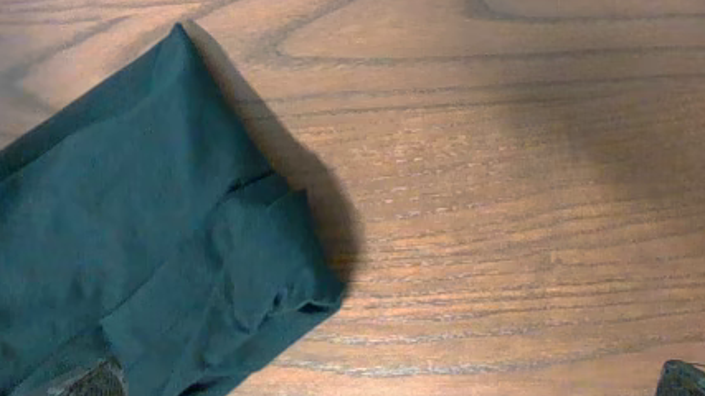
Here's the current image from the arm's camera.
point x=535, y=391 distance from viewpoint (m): 0.260
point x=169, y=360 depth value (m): 0.298
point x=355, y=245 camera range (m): 0.303
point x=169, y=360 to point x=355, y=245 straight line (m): 0.120
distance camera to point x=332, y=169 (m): 0.317
